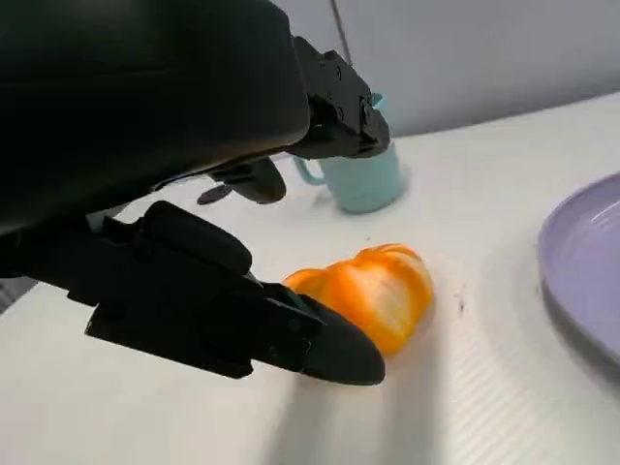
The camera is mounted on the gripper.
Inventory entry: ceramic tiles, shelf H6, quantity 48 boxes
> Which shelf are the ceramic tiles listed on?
Shelf H6
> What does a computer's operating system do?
It manages the computer's hardware and lets other programs run on it.
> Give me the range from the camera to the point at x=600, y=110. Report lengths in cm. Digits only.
38.7
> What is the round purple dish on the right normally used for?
Holding or serving food
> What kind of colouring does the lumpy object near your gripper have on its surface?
Streaky orange and white patches
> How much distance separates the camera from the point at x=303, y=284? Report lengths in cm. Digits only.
23.2
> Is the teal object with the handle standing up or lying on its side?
It is standing upright.
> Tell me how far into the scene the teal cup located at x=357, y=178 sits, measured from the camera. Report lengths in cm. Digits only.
35.1
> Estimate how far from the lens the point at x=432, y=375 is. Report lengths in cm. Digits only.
20.9
